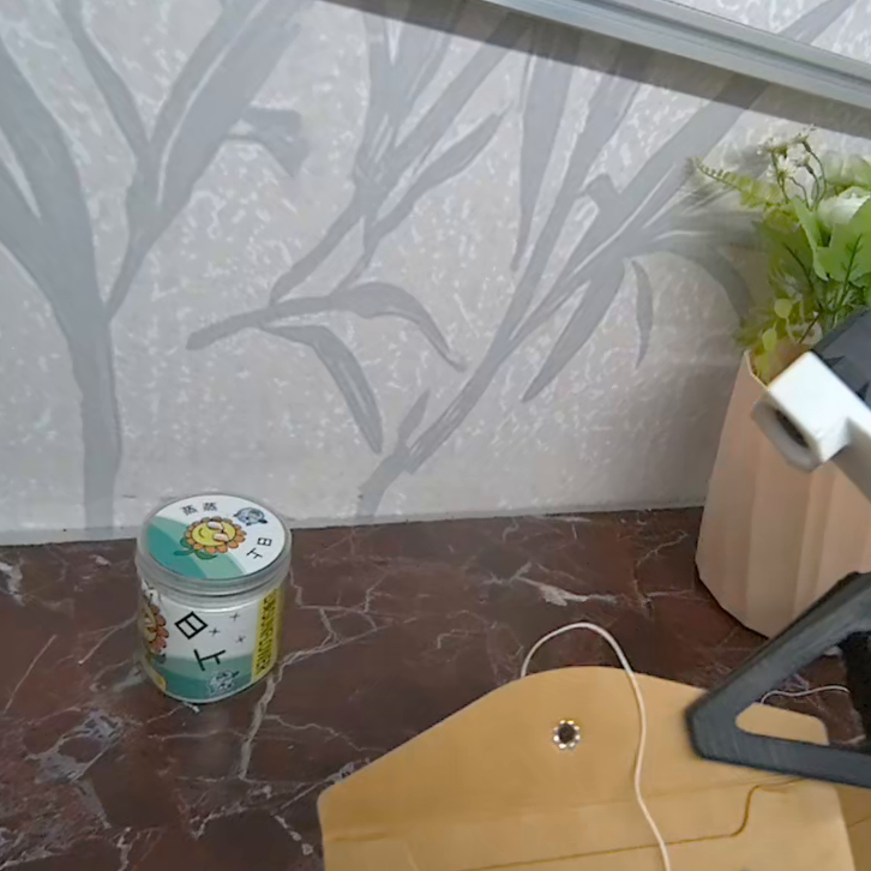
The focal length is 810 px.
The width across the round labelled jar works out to 7.4 centimeters.
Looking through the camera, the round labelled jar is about 45.5 centimeters away.
